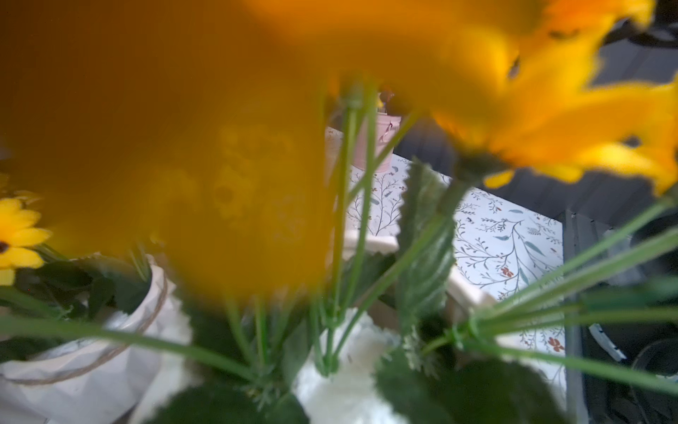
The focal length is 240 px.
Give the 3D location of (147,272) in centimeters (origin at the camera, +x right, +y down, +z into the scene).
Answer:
(-12.7, 3.8, 15.7)

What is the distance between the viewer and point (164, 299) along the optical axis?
15.8 cm

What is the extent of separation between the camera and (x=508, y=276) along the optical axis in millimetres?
324

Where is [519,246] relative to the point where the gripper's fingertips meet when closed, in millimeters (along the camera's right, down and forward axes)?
(285, 2, 280)

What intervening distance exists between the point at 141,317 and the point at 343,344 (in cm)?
14.1

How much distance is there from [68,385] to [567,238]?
0.616 metres

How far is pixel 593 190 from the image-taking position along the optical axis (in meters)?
0.455

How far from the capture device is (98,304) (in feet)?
0.473

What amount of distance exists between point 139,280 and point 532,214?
0.585 m

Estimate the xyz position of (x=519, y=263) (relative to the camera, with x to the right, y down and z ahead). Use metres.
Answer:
(0.264, 0.070, 0.347)

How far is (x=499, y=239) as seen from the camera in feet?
1.261

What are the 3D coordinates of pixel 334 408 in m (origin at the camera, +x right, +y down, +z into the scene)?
(-0.001, 0.050, 0.064)

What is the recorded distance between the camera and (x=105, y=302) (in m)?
0.144

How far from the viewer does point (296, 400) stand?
67 mm

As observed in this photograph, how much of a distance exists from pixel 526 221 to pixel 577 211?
0.151 m

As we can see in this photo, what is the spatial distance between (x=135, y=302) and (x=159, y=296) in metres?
0.013

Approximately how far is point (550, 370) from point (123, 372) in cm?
35.6

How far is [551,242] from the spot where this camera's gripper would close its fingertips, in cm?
46.3

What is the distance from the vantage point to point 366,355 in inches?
3.12

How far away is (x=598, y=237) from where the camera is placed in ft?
1.399
